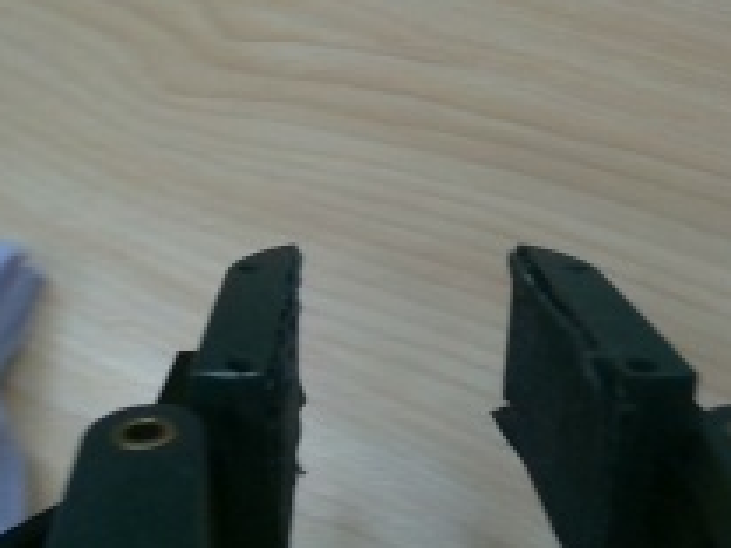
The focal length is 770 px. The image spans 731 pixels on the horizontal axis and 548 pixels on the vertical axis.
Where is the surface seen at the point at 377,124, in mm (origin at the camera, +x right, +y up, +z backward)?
(3, 37, -189)

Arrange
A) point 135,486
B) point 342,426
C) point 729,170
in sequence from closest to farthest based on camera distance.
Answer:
point 135,486
point 342,426
point 729,170

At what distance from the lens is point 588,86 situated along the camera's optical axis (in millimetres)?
191

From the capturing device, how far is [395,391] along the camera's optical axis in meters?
0.150

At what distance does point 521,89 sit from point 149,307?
0.344 feet

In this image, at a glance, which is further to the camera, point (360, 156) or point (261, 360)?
point (360, 156)

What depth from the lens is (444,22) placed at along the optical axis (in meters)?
0.208

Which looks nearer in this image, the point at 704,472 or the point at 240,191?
the point at 704,472

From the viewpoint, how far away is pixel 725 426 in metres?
0.071

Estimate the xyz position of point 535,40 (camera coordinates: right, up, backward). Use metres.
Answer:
(0.045, 0.062, -0.201)

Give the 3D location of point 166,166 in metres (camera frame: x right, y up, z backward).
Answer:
(-0.049, 0.026, -0.186)

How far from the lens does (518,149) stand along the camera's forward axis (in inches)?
7.14

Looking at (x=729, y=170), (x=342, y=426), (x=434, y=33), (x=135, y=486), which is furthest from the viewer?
(x=434, y=33)

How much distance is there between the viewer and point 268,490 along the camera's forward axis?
7.5 centimetres

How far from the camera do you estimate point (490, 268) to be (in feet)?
0.536

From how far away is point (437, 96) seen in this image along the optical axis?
0.192 meters

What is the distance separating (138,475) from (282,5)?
0.181 meters

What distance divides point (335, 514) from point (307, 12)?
0.141 m

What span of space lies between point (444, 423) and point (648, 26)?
0.124m

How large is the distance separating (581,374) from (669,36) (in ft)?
0.492

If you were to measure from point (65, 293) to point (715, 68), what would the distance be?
0.541 ft

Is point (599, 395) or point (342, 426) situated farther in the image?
point (342, 426)

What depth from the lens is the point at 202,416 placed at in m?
0.073
